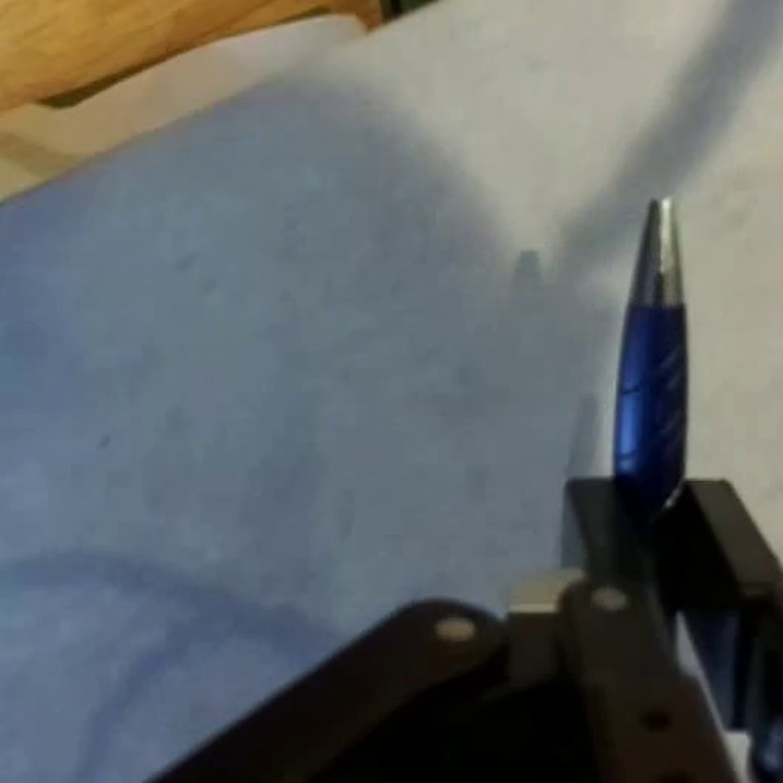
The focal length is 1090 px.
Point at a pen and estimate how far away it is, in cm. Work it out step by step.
Pixel: (653, 392)
Opposite edges: (647, 523), (655, 200)
Size in pixels = sqrt((655 - 647)^2 + (523 - 200)^2) = 323 px
Real size: about 5.1 cm
Depth = focal length * real size / size in pixels = 1090 * 5.1 / 323 = 17.2 cm
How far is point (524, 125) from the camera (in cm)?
21.4
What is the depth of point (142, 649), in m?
0.265
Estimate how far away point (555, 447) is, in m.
0.241
